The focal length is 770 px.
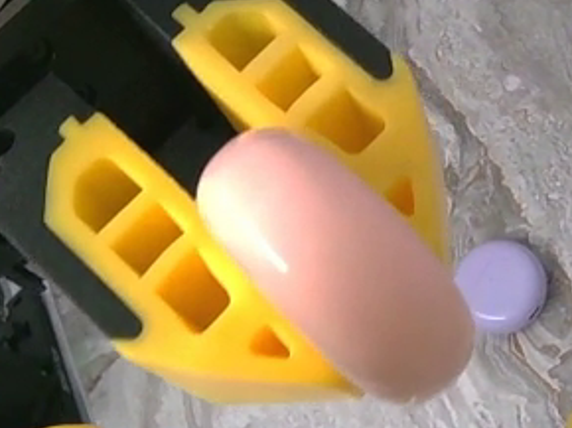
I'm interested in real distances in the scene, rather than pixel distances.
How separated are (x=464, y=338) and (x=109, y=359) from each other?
1.649ft

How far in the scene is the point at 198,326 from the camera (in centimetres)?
12.9

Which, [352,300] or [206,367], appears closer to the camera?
[352,300]

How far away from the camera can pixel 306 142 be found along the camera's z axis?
0.344ft

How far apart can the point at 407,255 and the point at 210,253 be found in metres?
0.04

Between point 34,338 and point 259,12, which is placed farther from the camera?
point 34,338

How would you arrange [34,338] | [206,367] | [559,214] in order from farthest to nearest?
1. [34,338]
2. [559,214]
3. [206,367]

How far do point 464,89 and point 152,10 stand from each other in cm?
36.3

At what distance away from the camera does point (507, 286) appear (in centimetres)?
38.8

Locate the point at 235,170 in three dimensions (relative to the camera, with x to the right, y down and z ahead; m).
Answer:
(-0.007, -0.006, 0.102)

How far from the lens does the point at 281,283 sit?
0.10 meters

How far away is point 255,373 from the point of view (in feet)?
0.39

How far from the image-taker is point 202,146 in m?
0.18

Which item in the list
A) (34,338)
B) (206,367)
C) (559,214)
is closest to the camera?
(206,367)

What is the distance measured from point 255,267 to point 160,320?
0.105 ft

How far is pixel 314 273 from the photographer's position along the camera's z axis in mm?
95

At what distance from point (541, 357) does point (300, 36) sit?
11.69 inches

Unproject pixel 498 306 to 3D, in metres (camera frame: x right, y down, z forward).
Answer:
(0.107, 0.046, 0.387)

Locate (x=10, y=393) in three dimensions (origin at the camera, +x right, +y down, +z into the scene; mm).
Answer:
(-192, 125, 557)

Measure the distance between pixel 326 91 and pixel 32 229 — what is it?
55 millimetres

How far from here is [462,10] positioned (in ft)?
1.65

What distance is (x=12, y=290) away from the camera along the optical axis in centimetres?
66.8
